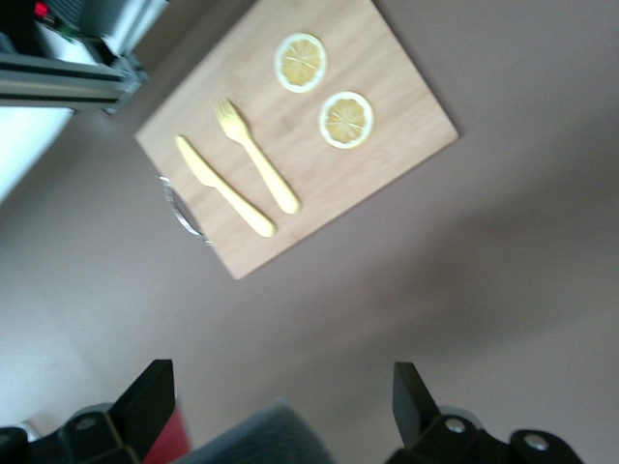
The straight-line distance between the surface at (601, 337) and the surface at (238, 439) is 0.42 m.
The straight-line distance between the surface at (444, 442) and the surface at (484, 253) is 0.35 m.
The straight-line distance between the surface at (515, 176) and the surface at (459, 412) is 0.30 m.
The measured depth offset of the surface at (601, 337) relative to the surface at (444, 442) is 0.30 m.
